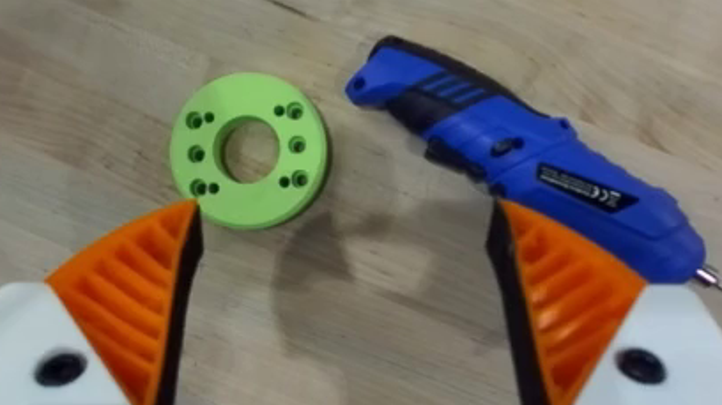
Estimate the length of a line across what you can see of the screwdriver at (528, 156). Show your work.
True span ≈ 19.9 cm
Edges: (363, 65), (705, 254)
Apparent span = √((705 - 363)² + (254 - 65)²) = 391 px
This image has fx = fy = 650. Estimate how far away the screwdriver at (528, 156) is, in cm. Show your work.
Distance = focal length · true span / apparent span = 650 · 19.9 / 391 = 33.1 cm
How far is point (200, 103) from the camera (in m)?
0.36
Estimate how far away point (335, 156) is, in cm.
37.1
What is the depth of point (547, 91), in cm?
36.3
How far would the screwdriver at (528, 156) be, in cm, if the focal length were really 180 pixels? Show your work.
Distance = focal length · true span / apparent span = 180 · 19.9 / 391 = 9.2 cm
